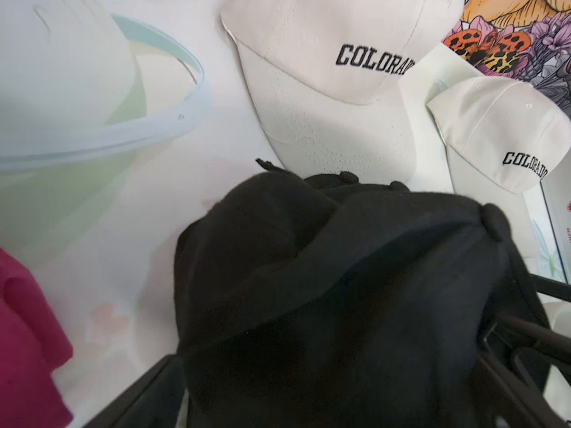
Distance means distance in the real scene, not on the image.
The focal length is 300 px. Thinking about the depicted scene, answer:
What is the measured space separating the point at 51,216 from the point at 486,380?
0.188 metres

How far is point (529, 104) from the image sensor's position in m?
0.308

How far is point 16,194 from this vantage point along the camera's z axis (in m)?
0.155

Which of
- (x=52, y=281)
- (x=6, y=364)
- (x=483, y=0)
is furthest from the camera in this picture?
(x=483, y=0)

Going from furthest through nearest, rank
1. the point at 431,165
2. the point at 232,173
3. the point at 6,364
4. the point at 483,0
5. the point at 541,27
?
the point at 541,27, the point at 483,0, the point at 431,165, the point at 232,173, the point at 6,364

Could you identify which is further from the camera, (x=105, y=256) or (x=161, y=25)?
(x=161, y=25)

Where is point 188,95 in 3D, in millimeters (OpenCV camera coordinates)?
(-61, -72, 203)

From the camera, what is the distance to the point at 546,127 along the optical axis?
309 mm

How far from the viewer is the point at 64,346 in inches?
5.45

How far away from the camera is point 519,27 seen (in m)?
0.385

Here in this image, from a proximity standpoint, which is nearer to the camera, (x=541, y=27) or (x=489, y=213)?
(x=489, y=213)

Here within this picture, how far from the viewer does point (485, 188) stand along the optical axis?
0.326 meters

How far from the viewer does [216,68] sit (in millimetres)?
218

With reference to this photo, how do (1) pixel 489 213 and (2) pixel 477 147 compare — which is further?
(2) pixel 477 147

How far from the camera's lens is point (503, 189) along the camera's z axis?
333 mm

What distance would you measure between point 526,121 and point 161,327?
0.404 metres

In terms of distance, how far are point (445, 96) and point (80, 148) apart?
355mm

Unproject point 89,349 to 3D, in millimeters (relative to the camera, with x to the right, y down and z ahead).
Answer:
(-86, 57, 151)

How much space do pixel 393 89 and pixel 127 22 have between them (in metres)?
0.238

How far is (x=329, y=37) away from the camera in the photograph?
0.205 metres

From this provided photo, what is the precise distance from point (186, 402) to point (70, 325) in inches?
2.44

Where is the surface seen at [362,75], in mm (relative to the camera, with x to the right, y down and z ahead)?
(61, -102, 225)

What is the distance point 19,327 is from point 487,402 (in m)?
0.136
